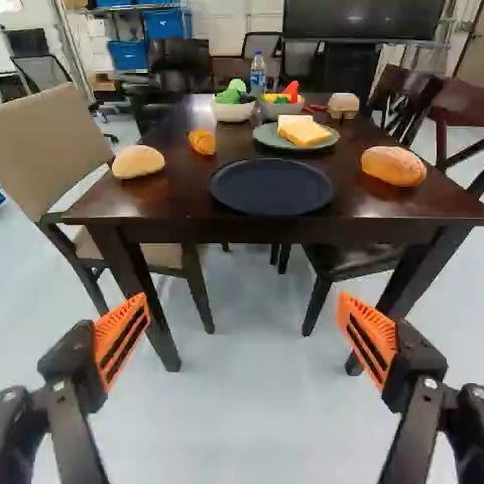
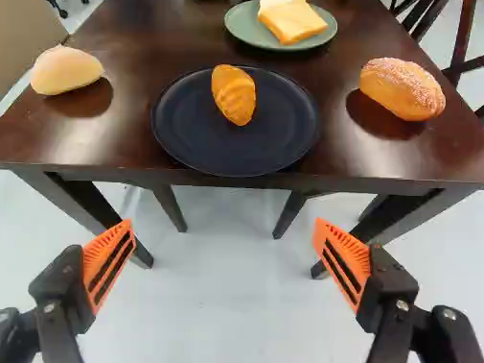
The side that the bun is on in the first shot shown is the left.
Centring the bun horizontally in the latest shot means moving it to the left.
